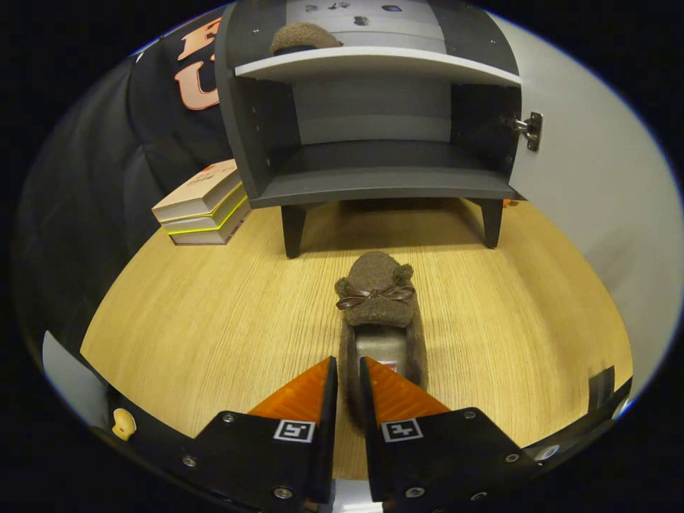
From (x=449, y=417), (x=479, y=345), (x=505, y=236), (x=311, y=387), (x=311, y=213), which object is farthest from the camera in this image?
(x=311, y=213)

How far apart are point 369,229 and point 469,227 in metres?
0.171

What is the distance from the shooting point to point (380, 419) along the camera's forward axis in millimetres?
69

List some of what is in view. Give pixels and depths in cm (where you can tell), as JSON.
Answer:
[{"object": "wooden floor", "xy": [204, 320], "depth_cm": 25.1}, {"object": "brown slipper", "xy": [377, 313]}, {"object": "open cabinet", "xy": [375, 181], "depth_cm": 24.4}]

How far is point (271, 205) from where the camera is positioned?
242 millimetres

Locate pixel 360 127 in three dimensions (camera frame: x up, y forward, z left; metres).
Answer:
(0.314, 0.425, -0.037)

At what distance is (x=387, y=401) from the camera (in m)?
0.083

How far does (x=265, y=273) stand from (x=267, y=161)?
17.1cm

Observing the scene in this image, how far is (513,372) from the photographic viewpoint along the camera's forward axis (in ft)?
0.506

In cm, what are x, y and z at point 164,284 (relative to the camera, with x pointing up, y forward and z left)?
(-5.1, 31.5, 30.5)

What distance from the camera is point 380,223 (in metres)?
0.377

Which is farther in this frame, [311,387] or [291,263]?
[291,263]

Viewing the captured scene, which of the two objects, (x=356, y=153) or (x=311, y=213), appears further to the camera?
(x=311, y=213)

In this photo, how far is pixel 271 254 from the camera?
0.341 m

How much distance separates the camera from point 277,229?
0.395m

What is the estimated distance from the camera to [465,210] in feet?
1.280

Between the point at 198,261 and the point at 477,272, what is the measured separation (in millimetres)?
435

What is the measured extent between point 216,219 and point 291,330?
259 millimetres
